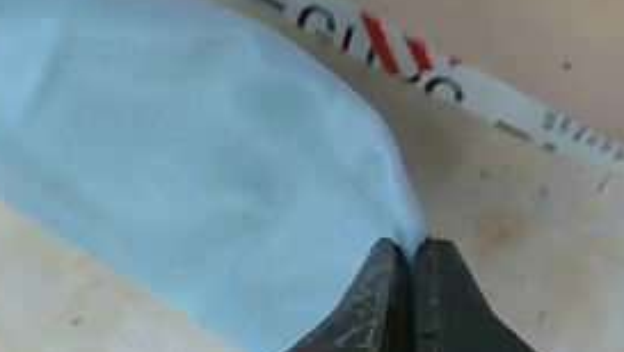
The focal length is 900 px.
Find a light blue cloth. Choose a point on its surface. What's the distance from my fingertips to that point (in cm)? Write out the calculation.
Where the fingertips would meet: at (420, 257), depth ≈ 14.9 cm
Light blue cloth: at (161, 129), depth ≈ 15.3 cm
Ahead = object depth − fingertip depth = 15.3 − 14.9 = 0.4 cm
Right of the fingertips ≈ -4.5 cm
Down from the fingertips ≈ -2.1 cm
Distance = √(ahead² + right² + down²) = √(0.4² + (-4.5)² + (-2.1)²) = 5.0 cm
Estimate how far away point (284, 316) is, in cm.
15.6
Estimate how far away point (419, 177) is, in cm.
22.6
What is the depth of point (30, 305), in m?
0.233
